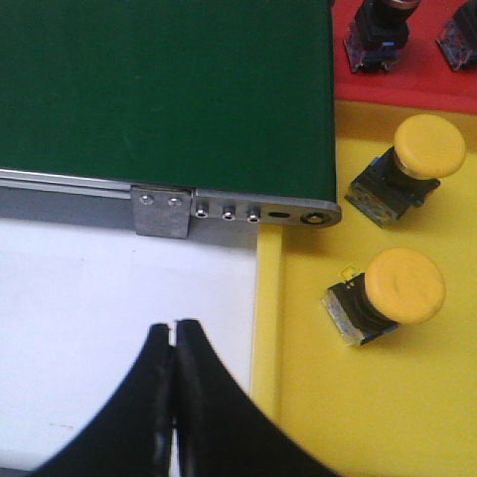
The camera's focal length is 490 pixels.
Operator: Not the length, the width: how wide is the yellow button near (405, 288) in cm?
Robot: About 3.7 cm.
Operator: The yellow button near (405, 288) is how far from the camera in cm?
Robot: About 23.6 cm.
